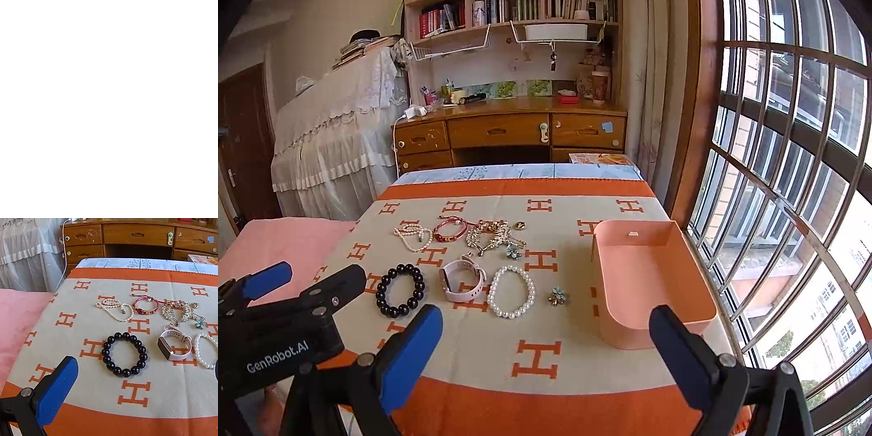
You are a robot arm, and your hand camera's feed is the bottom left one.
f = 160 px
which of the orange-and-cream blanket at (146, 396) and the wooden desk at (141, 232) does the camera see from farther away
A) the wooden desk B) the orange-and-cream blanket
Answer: A
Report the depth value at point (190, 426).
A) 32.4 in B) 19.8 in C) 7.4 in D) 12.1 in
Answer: C
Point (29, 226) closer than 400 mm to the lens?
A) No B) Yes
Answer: A
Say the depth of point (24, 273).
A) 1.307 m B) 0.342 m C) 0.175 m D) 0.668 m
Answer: A
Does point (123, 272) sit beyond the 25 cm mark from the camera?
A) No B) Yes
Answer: B
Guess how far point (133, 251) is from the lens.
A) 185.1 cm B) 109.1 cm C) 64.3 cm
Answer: B
